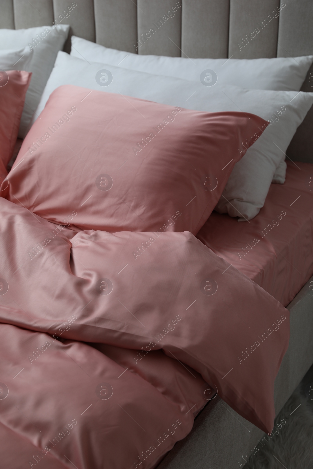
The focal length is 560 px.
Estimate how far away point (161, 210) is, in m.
1.428
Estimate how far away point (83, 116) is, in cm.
158.4
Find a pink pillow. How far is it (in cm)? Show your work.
Position in the image: (126, 162)
Opposite edges: (13, 165), (242, 154)
Size in pixels = sqrt((242 - 13)^2 + (165 - 154)^2) = 229 px
Physical size: about 62.0 cm
Distance = focal length * physical size / size in pixels = 560 * 62.0 / 229 = 151.6 cm
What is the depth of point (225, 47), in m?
1.912
